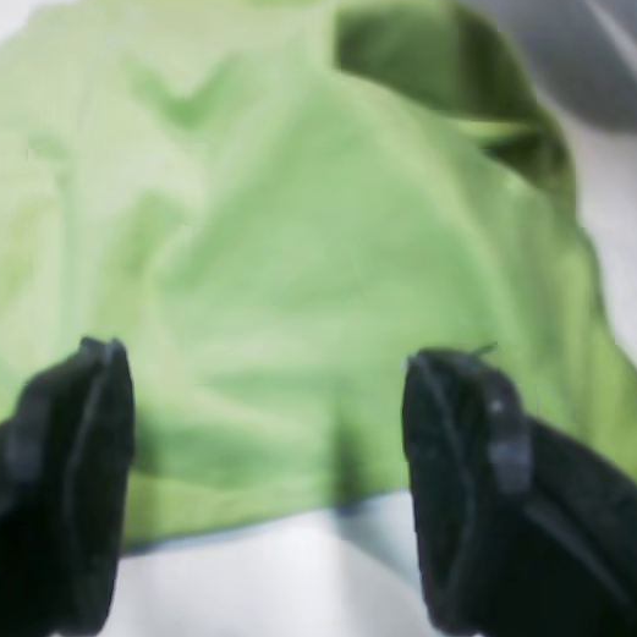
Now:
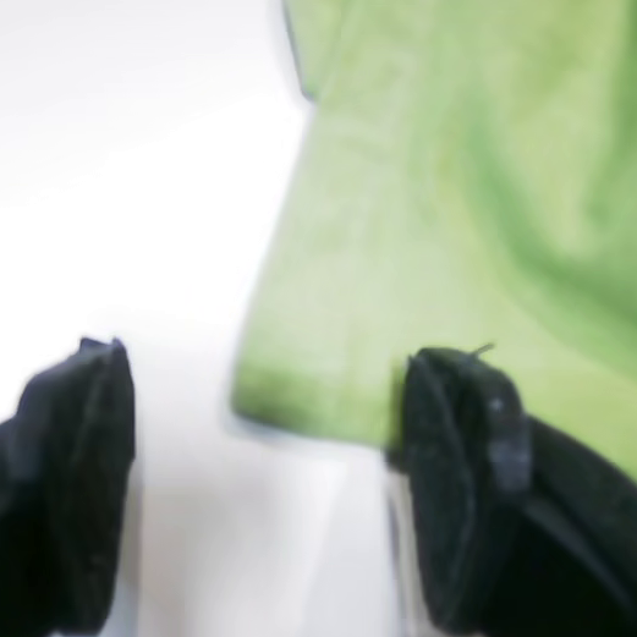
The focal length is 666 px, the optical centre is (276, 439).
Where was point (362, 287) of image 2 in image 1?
out of view
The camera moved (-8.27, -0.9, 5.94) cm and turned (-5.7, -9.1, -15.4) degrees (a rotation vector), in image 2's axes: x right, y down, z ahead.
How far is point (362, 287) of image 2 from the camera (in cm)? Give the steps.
In image 1: out of view, so can't triangulate
Depth ≈ 13.0 cm
